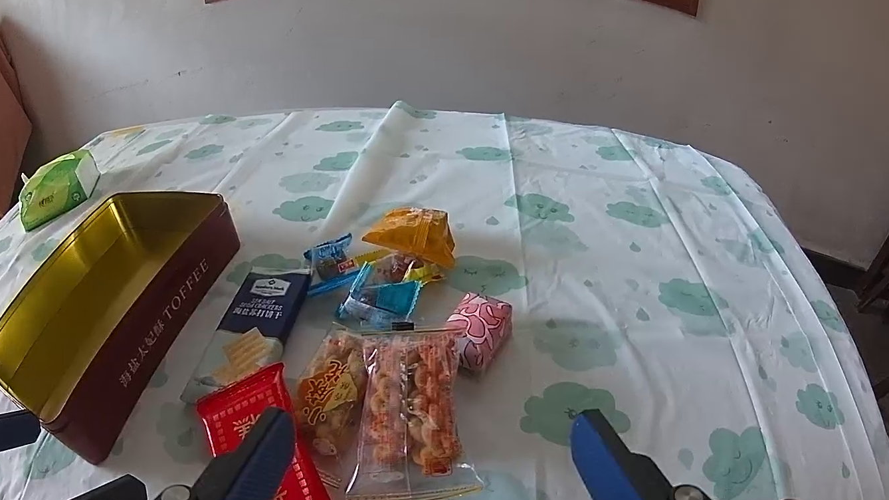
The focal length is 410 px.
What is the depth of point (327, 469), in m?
0.200
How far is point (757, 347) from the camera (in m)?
0.254
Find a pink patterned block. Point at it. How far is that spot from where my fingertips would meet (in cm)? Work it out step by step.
Where the fingertips would meet: pixel (433, 410), depth ≈ 12.9 cm
Pink patterned block: pixel (484, 320), depth ≈ 24.5 cm
Ahead = object depth − fingertip depth = 24.5 − 12.9 = 11.6 cm
Right of the fingertips ≈ 3.2 cm
Down from the fingertips ≈ -2.3 cm
Straight-line distance = √(ahead² + right² + down²) = √(11.6² + 3.2² + (-2.3)²) = 12.3 cm
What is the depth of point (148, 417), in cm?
21.7
